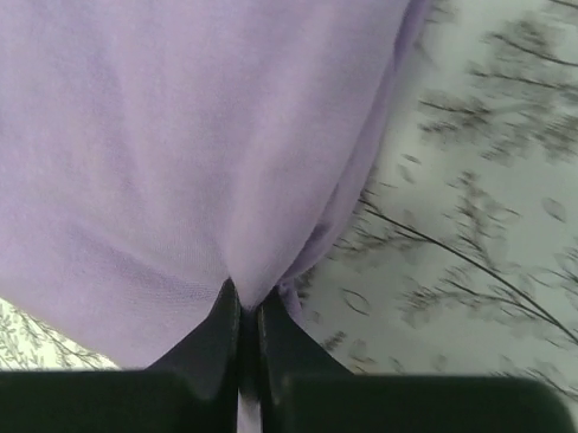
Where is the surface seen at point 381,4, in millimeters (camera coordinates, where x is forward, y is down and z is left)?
(120, -54, -23)

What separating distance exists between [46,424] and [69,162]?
0.162 metres

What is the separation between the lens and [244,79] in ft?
0.457

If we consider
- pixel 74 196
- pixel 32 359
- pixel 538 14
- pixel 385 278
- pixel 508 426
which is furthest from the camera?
pixel 32 359

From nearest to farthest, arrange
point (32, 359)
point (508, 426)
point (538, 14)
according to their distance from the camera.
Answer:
point (508, 426) → point (538, 14) → point (32, 359)

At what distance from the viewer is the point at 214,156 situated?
0.148m

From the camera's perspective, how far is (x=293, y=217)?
0.135 m

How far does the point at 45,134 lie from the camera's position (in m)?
0.176

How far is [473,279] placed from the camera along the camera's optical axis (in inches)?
5.18

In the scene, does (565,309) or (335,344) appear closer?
(565,309)

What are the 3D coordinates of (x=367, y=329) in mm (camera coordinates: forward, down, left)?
(148, 36, -25)

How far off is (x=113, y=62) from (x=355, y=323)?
0.122 meters

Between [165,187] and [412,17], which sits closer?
[412,17]

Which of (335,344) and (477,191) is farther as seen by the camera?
(335,344)

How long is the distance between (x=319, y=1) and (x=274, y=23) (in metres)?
0.014

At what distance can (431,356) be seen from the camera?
0.463 feet

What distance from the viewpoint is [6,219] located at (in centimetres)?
19.0

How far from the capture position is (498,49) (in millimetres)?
118

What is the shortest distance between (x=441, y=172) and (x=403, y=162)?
1.0cm

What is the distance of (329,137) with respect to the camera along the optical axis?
13.0cm

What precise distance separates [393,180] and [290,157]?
3.0 cm

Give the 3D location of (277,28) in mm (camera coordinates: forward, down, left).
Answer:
(132, -53, 3)

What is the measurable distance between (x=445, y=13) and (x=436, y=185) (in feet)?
0.143
